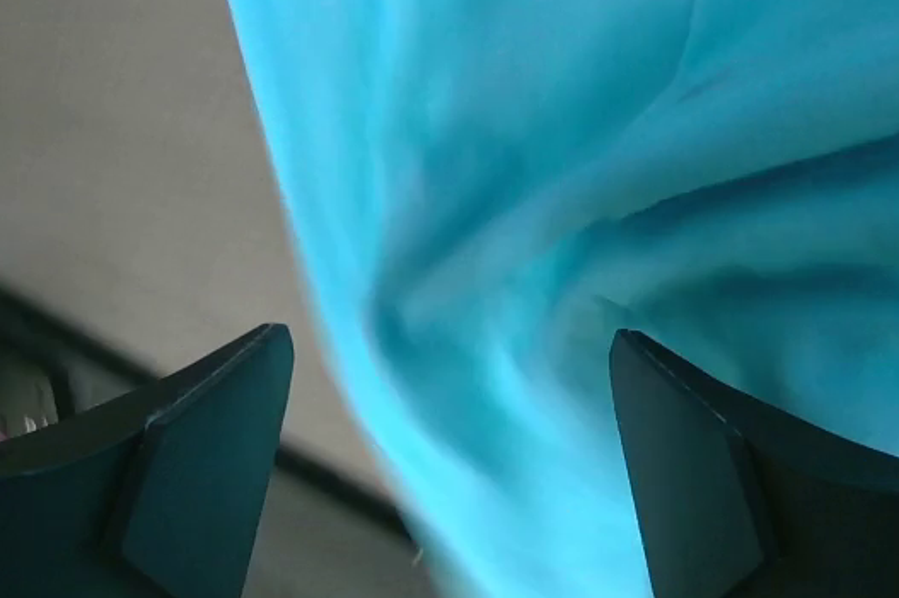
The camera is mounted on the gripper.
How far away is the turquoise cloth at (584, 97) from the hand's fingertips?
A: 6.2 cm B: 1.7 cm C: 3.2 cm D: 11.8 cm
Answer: A
